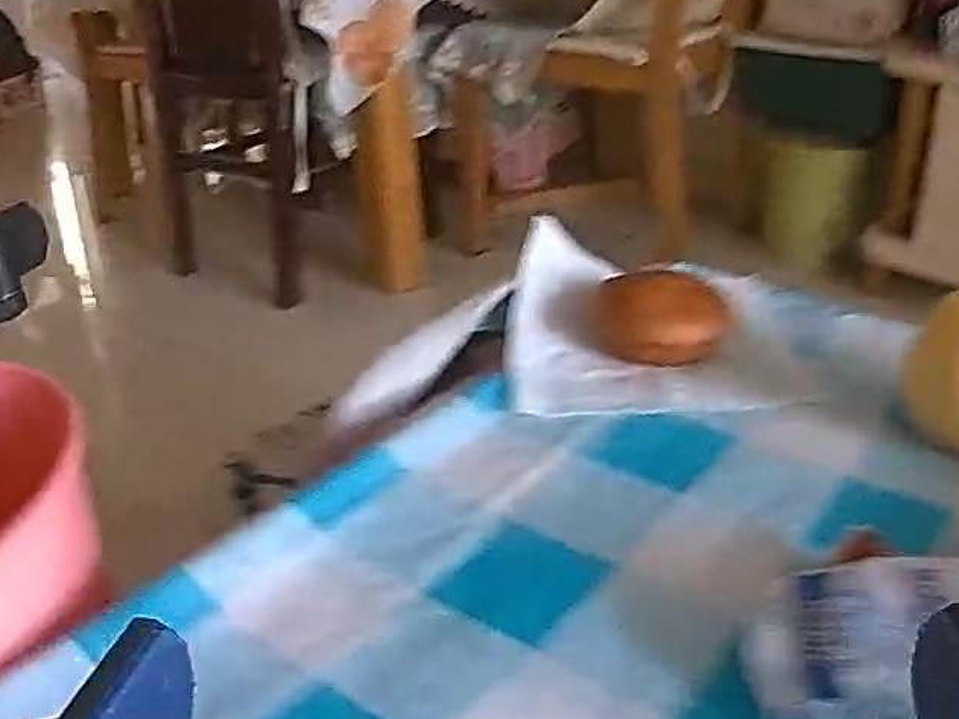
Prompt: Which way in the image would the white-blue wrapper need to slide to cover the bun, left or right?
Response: left

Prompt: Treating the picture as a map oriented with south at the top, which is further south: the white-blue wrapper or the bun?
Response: the bun

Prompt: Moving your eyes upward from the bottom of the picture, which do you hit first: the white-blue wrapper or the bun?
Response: the white-blue wrapper

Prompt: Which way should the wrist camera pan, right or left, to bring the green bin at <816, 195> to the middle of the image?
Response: right

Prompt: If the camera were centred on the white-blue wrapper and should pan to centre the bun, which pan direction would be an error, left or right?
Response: right

